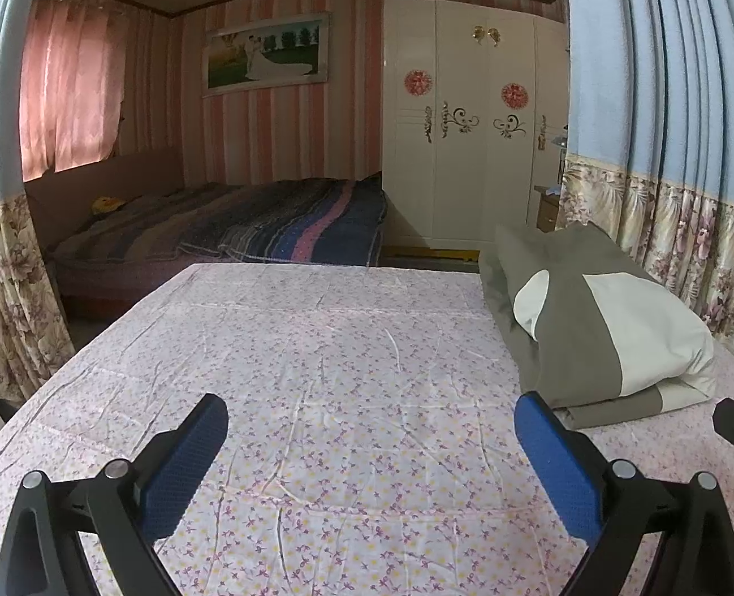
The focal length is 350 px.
The depth gap between the bare sheet at pixel [312, 389] and the farther white wardrobe at pixel [470, 124] is 200.9 cm.
The striped blanket at pixel [233, 225] is more remote from the camera than the spot at [421, 316] by 114.4 cm.
The depth at the spot at [484, 124] is 234.3 cm.
In this photo, of the spot at [222, 545] and the spot at [280, 443], the more distant one is the spot at [280, 443].
The vector from the striped blanket at pixel [233, 225] to the white wardrobe at pixel [470, 124] has a length of 188.8 cm.
The estimated depth of the spot at [420, 35] from the camera is 209.5 cm.
